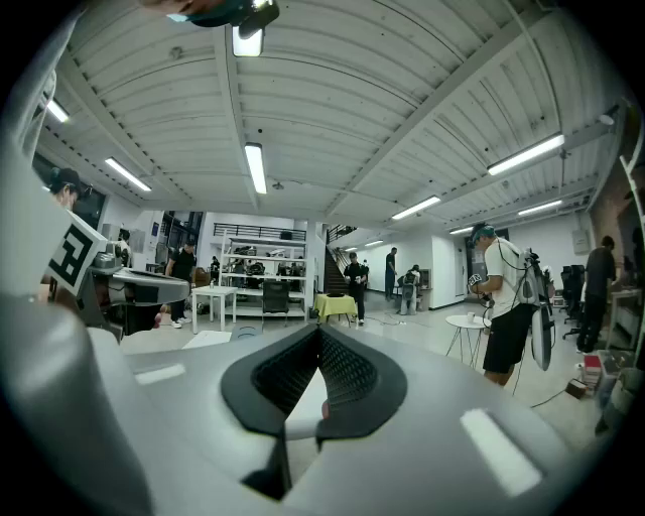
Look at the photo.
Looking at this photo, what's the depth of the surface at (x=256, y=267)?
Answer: 11.2 feet
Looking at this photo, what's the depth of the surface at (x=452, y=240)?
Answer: 15.2 feet
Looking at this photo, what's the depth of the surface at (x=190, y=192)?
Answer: 9.9 feet
